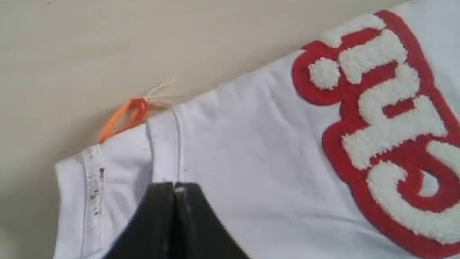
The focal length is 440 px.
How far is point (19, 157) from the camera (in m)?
0.295
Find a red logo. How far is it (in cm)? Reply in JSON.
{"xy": [392, 144], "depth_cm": 30.0}
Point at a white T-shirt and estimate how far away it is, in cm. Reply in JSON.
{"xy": [324, 155], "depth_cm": 29.6}
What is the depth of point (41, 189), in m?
0.285
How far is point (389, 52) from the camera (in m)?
0.332
